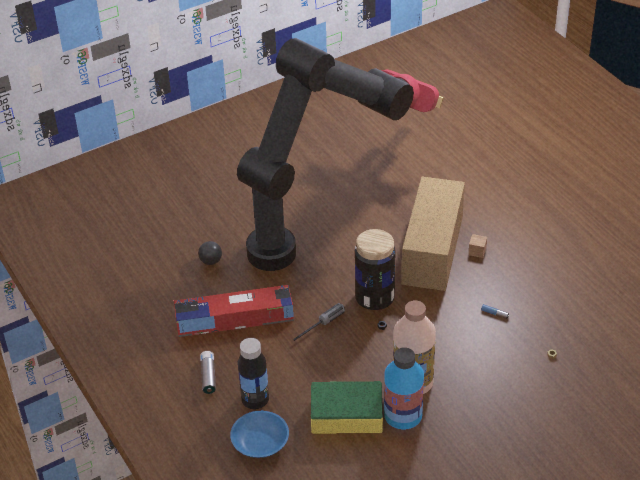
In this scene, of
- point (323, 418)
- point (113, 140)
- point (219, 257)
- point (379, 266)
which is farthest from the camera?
point (113, 140)

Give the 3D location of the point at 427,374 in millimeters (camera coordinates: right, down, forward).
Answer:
(160, 200, 2013)

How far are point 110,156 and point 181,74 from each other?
199 millimetres

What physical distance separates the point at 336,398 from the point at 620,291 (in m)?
0.52

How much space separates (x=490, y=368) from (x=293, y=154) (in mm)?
606

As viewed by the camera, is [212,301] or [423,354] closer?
[423,354]

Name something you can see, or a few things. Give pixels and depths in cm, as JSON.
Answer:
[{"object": "box", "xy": [233, 310], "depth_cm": 212.3}, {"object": "sponge", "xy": [346, 407], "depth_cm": 197.3}]

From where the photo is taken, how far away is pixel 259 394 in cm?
200.6

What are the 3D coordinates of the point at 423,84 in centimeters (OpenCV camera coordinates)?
(17.3, -26.1, 226.4)

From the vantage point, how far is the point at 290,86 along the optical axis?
2.08m

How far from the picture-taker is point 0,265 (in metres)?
2.53

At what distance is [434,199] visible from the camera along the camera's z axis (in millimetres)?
2234

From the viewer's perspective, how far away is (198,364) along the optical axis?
6.870 ft

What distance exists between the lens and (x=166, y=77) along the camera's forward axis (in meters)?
2.47

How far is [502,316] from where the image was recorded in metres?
2.14

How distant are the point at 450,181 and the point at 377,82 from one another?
0.778 feet

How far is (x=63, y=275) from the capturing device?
88.36 inches

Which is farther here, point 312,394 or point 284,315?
point 284,315
